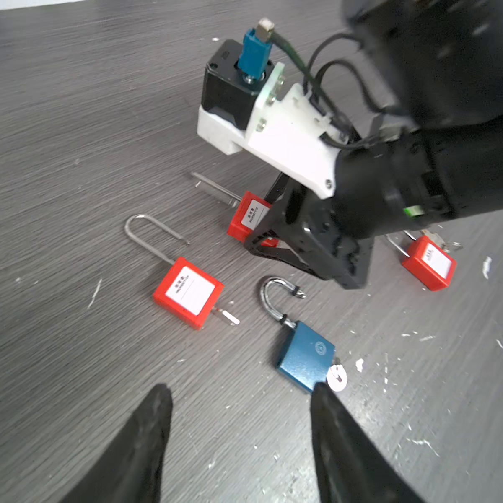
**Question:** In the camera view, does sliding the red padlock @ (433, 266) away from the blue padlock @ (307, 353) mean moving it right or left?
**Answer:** right

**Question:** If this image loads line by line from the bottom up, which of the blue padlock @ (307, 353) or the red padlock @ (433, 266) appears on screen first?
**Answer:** the blue padlock

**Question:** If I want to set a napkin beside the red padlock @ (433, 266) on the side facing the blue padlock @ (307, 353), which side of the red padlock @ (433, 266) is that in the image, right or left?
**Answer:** left

